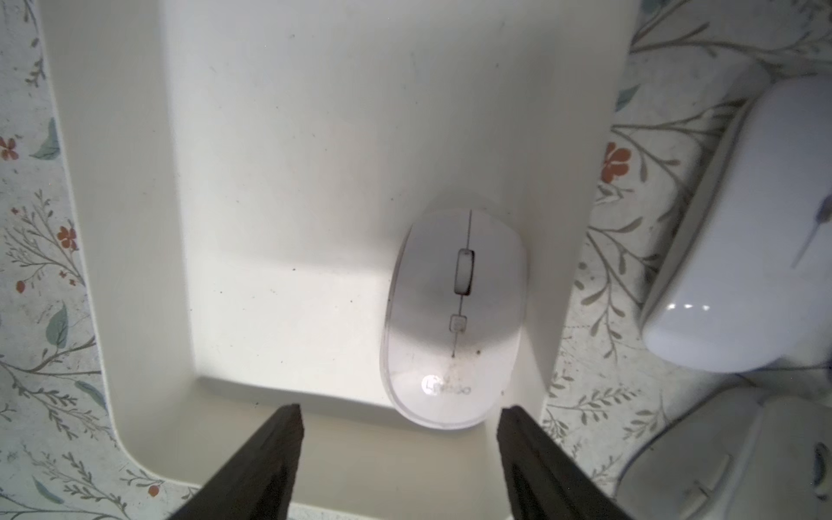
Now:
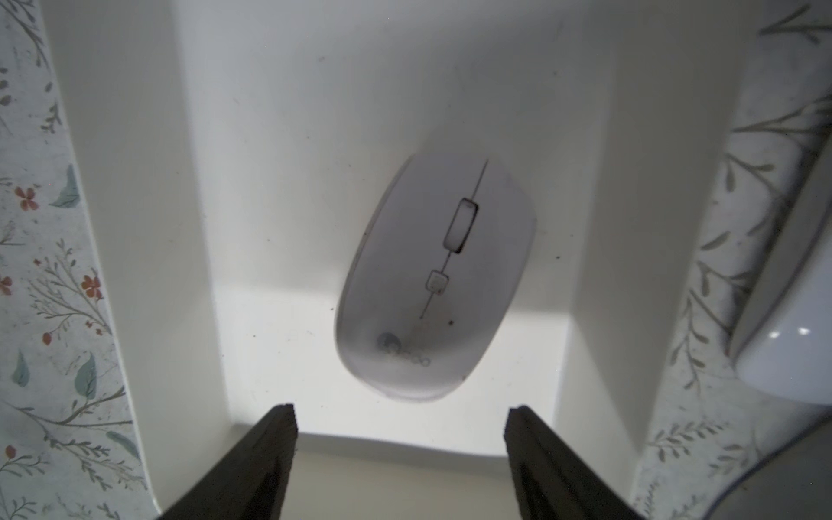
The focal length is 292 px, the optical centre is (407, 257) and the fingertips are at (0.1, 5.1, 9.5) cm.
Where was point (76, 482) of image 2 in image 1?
[42, 430]
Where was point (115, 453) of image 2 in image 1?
[82, 403]
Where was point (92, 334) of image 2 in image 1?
[65, 284]
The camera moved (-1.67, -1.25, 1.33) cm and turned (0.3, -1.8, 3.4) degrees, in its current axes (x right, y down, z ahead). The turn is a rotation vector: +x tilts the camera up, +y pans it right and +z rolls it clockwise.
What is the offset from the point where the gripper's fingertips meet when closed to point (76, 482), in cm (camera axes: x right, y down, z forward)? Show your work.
Match in image 1: (42, 430)
Lens distortion: small, but non-square pixels can throw off triangulation
Estimated depth ≈ 19.1 cm
Right of the camera ≈ -21.8 cm
Down from the camera ≈ 13.8 cm
From the fingertips = (right, down, depth) - fingertips = (-21.8, 13.8, 19.1) - (0.1, 5.1, 9.5) = (-21.9, 8.7, 9.6) cm
Between the fingers? no
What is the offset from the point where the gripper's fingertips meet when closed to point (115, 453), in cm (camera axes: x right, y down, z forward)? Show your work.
Match in image 1: (82, 403)
Lens distortion: small, but non-square pixels can throw off triangulation
Estimated depth ≈ 18.1 cm
Right of the camera ≈ -18.2 cm
Down from the camera ≈ 11.4 cm
From the fingertips = (right, down, depth) - fingertips = (-18.2, 11.4, 18.1) - (0.1, 5.1, 9.5) = (-18.3, 6.3, 8.6) cm
Between the fingers? no
